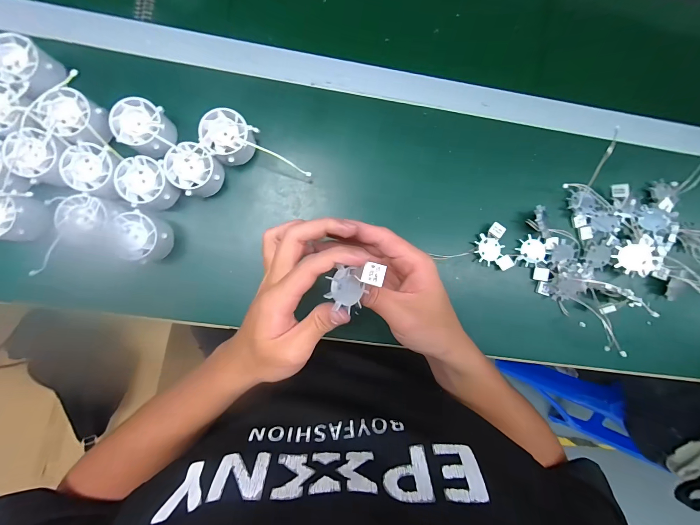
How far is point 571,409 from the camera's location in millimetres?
1068

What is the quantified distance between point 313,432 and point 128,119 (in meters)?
0.35

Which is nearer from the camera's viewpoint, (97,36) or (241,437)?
(241,437)

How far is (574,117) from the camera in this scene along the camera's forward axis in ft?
1.16

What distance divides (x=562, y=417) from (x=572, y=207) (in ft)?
3.35

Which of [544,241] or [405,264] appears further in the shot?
[544,241]

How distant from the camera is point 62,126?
30.3 centimetres

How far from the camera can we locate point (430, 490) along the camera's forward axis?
20.1 centimetres

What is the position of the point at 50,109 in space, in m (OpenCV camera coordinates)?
(-0.302, -0.155, 0.300)

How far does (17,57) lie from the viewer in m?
0.30

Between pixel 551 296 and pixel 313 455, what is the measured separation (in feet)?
1.09

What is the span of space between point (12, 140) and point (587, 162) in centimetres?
61.8

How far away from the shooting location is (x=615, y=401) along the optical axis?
72.8 cm

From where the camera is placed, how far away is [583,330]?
371 mm

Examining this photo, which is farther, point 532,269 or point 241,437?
point 532,269

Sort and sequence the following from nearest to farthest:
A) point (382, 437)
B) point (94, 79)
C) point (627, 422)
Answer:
point (382, 437), point (94, 79), point (627, 422)

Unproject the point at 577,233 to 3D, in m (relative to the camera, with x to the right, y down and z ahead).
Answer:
(0.291, -0.037, 0.378)

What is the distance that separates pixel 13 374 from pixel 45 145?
2.069 feet

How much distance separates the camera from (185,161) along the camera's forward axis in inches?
12.43

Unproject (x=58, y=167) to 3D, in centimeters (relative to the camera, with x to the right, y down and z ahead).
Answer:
(-29.5, -9.6, 29.9)

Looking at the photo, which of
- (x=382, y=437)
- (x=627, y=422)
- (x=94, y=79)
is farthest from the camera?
(x=627, y=422)

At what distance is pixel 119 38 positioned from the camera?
337mm

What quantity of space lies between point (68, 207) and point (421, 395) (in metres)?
0.40
